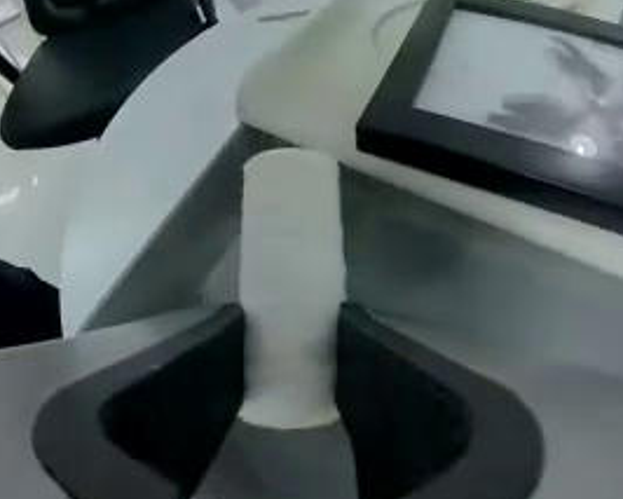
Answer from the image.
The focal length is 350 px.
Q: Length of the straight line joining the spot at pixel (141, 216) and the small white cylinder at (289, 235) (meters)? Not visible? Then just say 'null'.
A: 0.146m
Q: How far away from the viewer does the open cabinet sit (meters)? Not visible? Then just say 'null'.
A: null
